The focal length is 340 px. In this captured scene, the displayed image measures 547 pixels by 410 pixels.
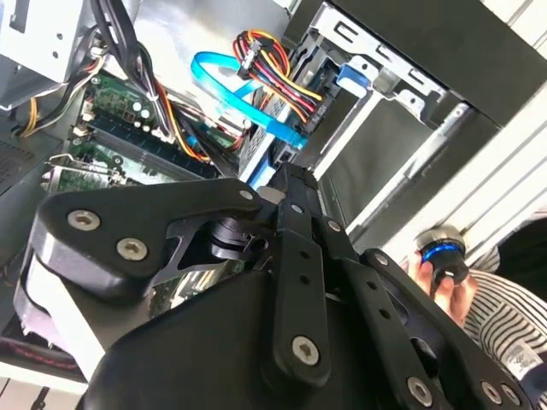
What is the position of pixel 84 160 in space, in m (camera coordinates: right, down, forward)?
(-0.196, -0.045, 0.351)

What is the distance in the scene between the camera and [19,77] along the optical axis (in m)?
0.204

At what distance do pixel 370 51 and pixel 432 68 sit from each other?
32 millimetres

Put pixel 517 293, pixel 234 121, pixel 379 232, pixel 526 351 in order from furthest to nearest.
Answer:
pixel 517 293 > pixel 526 351 > pixel 234 121 > pixel 379 232

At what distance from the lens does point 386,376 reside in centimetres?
6.7

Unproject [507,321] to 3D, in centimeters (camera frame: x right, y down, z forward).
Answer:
(46.7, 23.5, 66.5)

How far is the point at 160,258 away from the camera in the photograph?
73 millimetres

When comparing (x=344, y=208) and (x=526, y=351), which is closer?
(x=344, y=208)

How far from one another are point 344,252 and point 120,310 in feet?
0.237

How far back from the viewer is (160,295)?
17.82 inches

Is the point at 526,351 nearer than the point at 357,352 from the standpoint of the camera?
No

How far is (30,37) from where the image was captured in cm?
16.6

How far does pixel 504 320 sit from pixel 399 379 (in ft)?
2.529

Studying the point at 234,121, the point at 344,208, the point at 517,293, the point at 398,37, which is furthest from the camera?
the point at 517,293

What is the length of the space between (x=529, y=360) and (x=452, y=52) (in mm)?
690

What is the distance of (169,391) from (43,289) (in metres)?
0.038

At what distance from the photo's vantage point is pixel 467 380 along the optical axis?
3.16 inches

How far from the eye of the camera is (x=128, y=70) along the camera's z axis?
0.247 metres

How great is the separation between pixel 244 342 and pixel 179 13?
12.57 inches

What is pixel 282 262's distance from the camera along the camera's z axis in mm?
84

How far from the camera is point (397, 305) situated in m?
0.106

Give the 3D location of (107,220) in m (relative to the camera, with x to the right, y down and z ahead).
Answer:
(-0.036, 0.004, 0.074)

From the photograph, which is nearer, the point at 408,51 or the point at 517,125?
the point at 408,51
